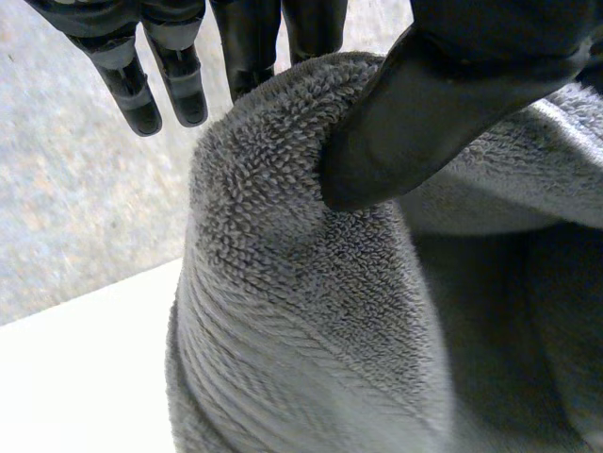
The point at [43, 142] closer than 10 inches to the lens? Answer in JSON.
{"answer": false}
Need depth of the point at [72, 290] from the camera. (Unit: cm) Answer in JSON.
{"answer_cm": 62.0}
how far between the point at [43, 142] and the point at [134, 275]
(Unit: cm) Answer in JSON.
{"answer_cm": 25.4}
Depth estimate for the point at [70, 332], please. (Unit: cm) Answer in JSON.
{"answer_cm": 51.7}
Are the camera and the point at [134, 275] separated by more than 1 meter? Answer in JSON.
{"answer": false}
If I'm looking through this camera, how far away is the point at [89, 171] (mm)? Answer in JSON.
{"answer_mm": 598}
